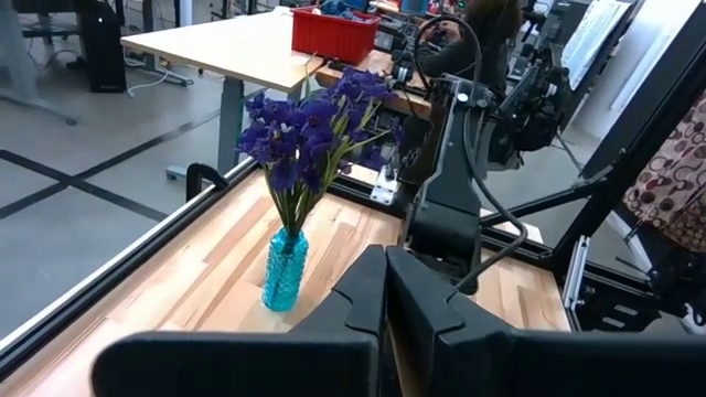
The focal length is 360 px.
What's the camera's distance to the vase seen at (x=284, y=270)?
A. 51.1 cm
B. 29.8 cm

A

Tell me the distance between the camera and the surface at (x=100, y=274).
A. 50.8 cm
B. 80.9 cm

A

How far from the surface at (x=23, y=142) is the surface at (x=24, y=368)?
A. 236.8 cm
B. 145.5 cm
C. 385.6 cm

A

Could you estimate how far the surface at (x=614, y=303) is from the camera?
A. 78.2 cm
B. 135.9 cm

A

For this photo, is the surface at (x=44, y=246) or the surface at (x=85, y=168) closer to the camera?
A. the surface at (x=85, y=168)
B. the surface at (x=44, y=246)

B

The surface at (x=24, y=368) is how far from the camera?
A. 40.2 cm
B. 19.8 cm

A

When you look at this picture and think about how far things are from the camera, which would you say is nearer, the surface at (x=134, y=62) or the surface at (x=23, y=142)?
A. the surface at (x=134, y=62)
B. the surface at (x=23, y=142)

B

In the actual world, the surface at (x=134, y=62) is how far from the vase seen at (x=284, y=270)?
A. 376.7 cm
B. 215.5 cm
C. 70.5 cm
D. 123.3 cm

A

